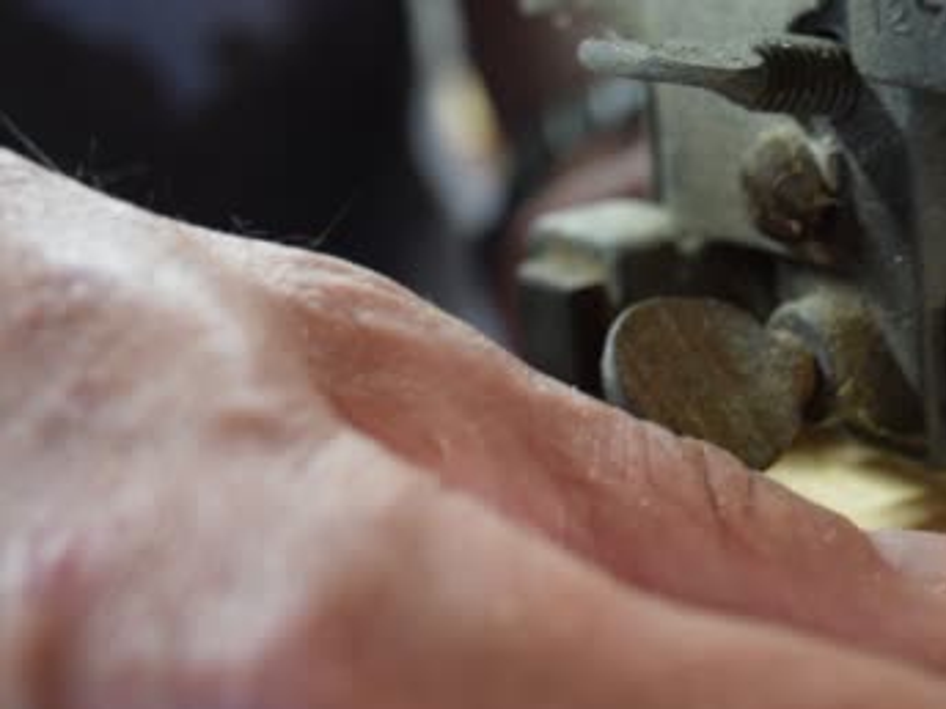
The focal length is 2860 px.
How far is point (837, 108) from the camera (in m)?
0.30
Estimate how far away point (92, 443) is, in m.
0.24
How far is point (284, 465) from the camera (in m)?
0.24
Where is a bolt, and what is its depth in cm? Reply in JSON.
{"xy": [741, 70], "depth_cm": 29.3}
